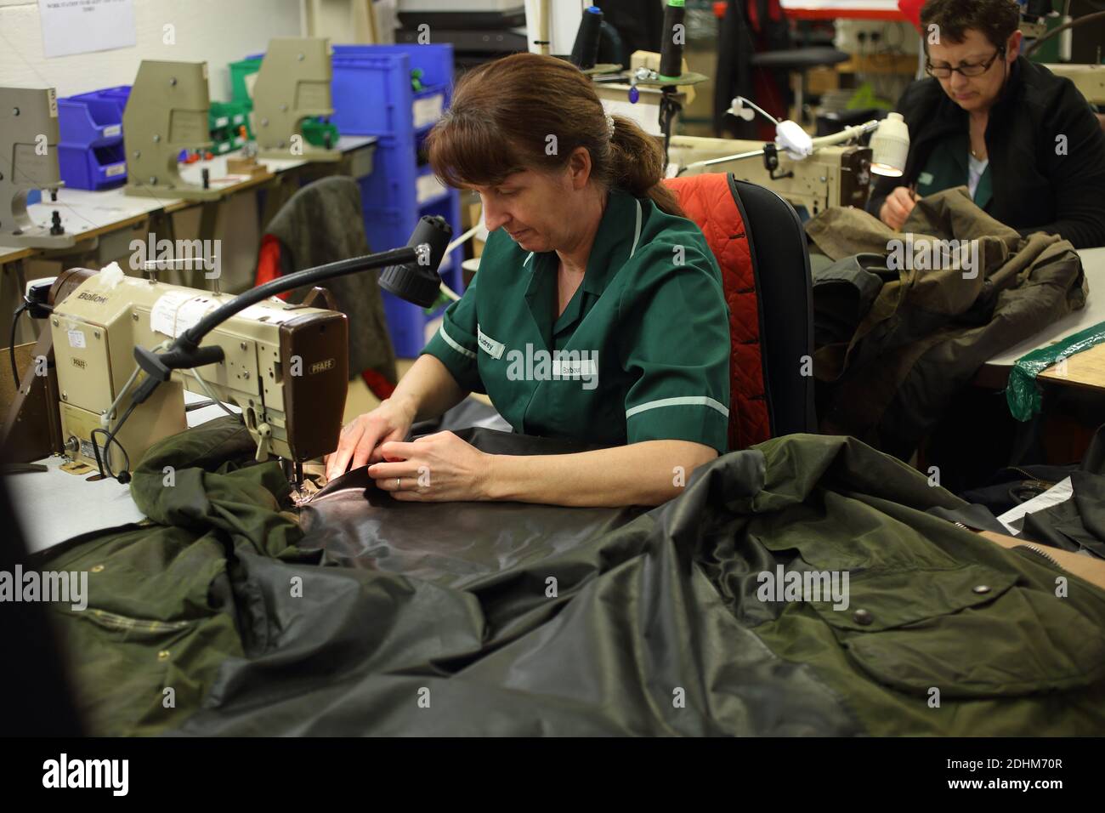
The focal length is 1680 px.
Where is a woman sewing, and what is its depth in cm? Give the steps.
Position in the image: (563, 309)
Opposite edges: (556, 501), (569, 66)
Apparent size = √((569 - 556)² + (501 - 66)²) = 435 px
True size ≈ 49.3 cm
Depth = focal length · true size / apparent size = 1680 · 49.3 / 435 = 190.4 cm
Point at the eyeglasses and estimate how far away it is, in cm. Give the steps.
Position in the image: (962, 67)
Opposite edges: (925, 72), (1005, 54)
Apparent size = √((1005 - 925)² + (72 - 54)²) = 82 px
True size ≈ 13.3 cm
Depth = focal length · true size / apparent size = 1680 · 13.3 / 82 = 272.5 cm
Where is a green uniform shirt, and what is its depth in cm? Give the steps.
Position in the image: (599, 335)
Opposite edges: (427, 344), (728, 333)
Apparent size = √((728 - 427)² + (344 - 333)²) = 301 px
True size ≈ 34.9 cm
Depth = focal length · true size / apparent size = 1680 · 34.9 / 301 = 194.8 cm
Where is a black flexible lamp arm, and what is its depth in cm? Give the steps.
Position in the image: (393, 279)
Opposite edges: (139, 365), (446, 243)
Apparent size = √((446 - 139)² + (365 - 243)²) = 330 px
True size ≈ 34.1 cm
Depth = focal length · true size / apparent size = 1680 · 34.1 / 330 = 173.6 cm
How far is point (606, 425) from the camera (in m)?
1.966
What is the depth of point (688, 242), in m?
1.930
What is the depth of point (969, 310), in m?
2.382
